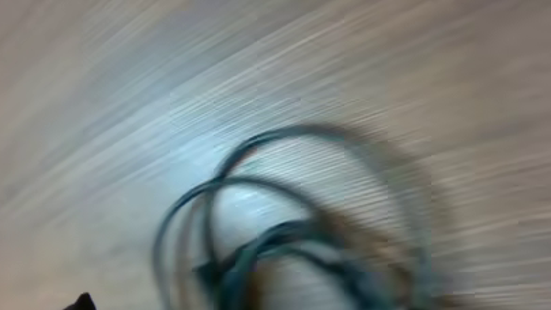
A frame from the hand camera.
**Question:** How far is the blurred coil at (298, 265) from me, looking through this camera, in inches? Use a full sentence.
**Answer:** The blurred coil at (298, 265) lies at roughly 11 in from the camera.

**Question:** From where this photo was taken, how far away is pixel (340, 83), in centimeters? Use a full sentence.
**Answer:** The camera is separated from pixel (340, 83) by 26 cm.

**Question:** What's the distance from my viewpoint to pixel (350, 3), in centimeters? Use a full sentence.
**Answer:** The range from the camera to pixel (350, 3) is 25 cm.

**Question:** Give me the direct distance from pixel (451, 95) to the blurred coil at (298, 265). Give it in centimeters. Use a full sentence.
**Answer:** From pixel (451, 95) to the blurred coil at (298, 265) it is 13 cm.

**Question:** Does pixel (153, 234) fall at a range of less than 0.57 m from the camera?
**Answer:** Yes.

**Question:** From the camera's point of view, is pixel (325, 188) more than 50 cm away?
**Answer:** No.

